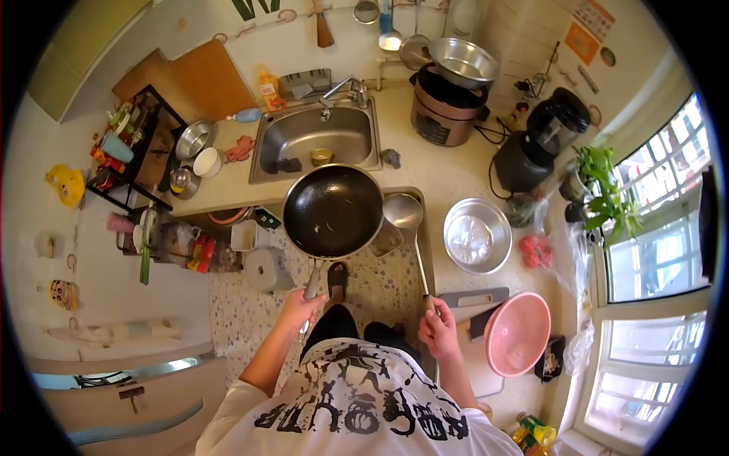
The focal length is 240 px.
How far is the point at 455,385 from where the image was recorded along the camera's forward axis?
1.275 feet

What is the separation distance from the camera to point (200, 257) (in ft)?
4.239

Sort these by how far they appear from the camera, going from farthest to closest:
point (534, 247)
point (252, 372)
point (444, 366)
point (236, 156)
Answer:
point (236, 156) > point (534, 247) > point (444, 366) > point (252, 372)

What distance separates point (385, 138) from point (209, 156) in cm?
80.4

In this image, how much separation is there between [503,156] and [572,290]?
58.1cm

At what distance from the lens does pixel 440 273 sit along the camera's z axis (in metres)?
0.765

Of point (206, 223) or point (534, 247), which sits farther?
point (206, 223)

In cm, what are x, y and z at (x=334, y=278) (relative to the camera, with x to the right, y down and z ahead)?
(-15.7, 36.8, 152.0)

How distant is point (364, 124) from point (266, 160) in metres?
0.546

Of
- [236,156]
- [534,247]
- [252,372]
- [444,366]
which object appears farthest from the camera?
[236,156]

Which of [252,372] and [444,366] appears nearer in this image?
[252,372]

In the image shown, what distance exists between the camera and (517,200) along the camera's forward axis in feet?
2.448

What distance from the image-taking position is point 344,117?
3.729 feet

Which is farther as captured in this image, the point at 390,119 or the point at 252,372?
the point at 390,119

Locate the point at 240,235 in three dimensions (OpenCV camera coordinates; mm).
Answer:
(-823, 90, 1487)

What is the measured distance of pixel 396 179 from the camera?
87.3 centimetres

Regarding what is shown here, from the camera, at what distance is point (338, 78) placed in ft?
3.037

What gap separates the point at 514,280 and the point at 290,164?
111.3 centimetres

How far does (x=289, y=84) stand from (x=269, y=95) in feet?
0.356

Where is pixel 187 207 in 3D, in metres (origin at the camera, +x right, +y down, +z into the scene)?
(-0.900, -0.083, 0.989)

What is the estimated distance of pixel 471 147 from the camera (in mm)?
893

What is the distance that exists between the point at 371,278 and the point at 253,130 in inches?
44.97

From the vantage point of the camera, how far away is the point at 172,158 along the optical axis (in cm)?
95.8
